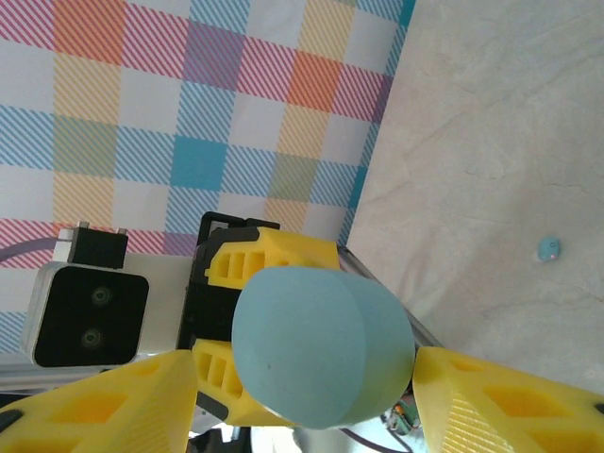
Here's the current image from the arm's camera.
What is the distance between the camera and the case @ 321,344? Roughly is fine. Don't use digits.
Answer:
nine centimetres
Depth to the surface at 98,98, please. Roughly is fine. Don't use digits.
Answer:
fifty-six centimetres
For this image, determine the depth of the surface at 491,334. Roughly is fine. Don't use digits.
Answer:
forty-one centimetres
What's the range from the camera to the surface at 249,54? Roughly is fine. Don't use digits.
Answer:
sixty centimetres
I'm trying to figure out if the surface at 553,316 or the surface at 262,191 is closer to the camera. Which?
Answer:
the surface at 553,316
How do the surface at 296,348 and the surface at 601,122 compare, which is closer to the camera?
Answer:
the surface at 296,348
Compute the norm of the vector from the case @ 321,344 to the surface at 98,98. Roughly is fine. Don't use digits.
Answer:
sixty centimetres
What's the 3D distance the surface at 296,348 to the surface at 601,122? Roughly is fine. Don't use digits.
Answer:
thirty-seven centimetres
